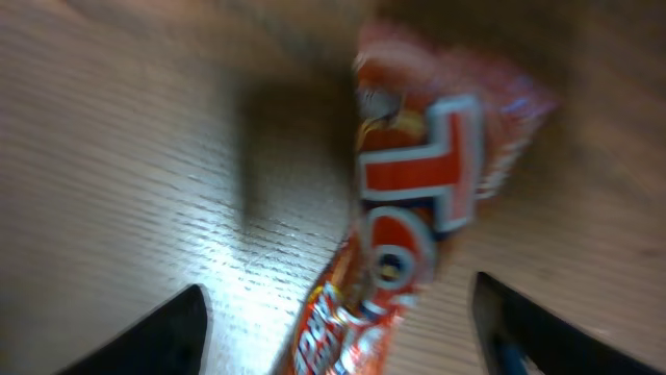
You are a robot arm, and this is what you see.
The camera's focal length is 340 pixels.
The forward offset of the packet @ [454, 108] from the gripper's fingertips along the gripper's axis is 0.2 inches.
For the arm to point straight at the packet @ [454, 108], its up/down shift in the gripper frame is 2.2 inches up.
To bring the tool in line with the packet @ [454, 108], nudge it right.
